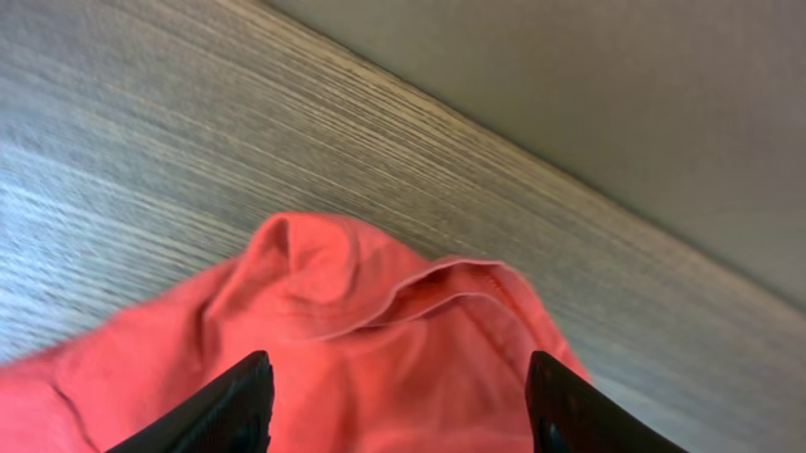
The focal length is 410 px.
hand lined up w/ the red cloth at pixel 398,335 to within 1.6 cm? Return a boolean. false
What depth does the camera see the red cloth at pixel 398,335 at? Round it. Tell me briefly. 17 cm or so.
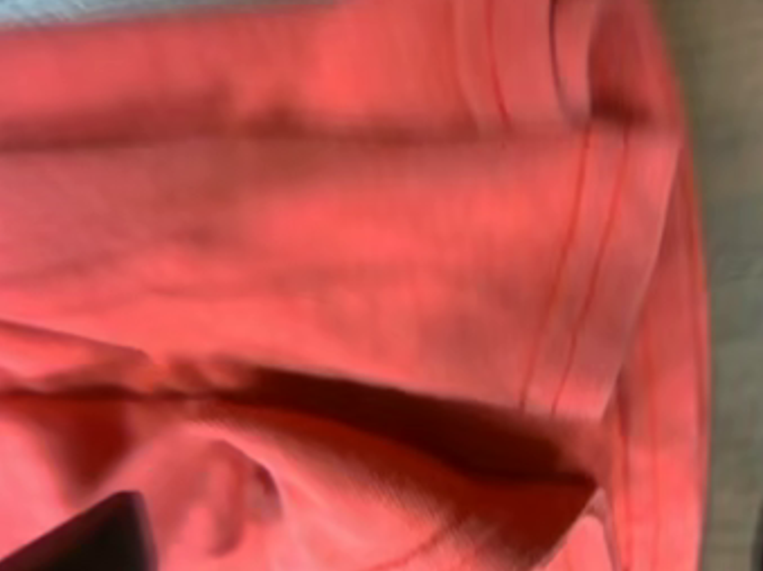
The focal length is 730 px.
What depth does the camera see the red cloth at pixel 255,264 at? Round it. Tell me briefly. 14 cm or so.
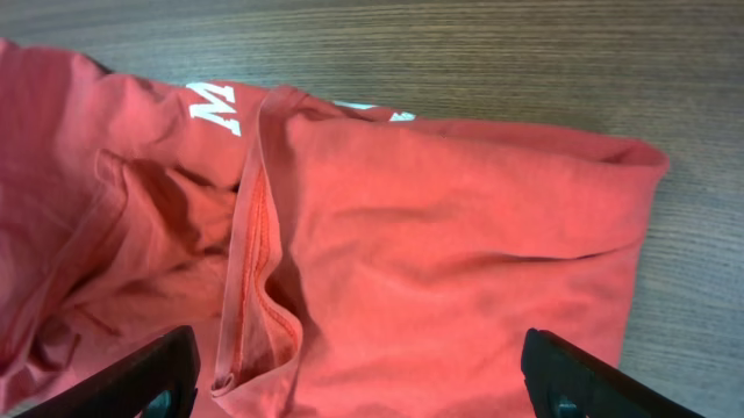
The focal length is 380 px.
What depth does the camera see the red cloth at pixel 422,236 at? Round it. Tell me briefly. 20 cm or so.
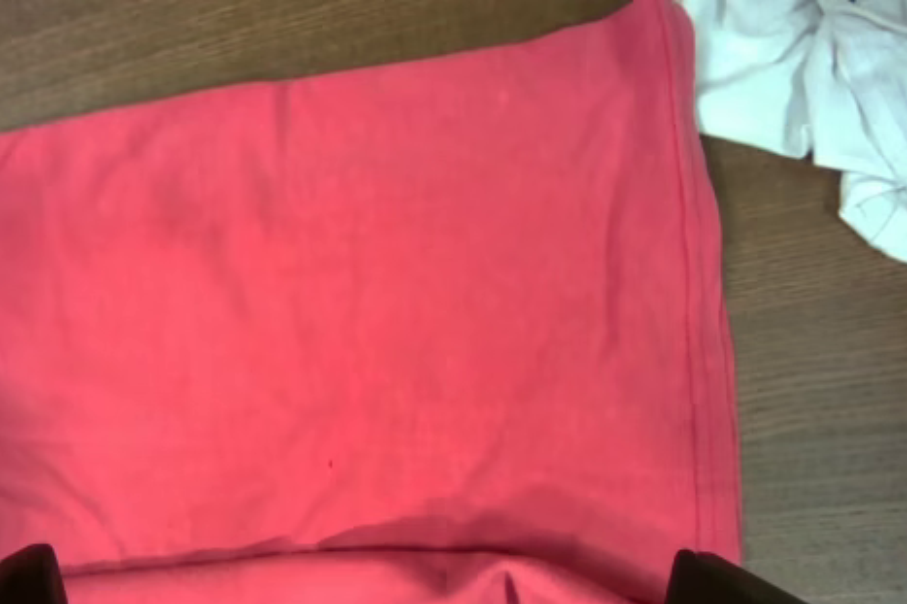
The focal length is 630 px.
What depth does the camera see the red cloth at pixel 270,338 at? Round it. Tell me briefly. 28 cm or so.
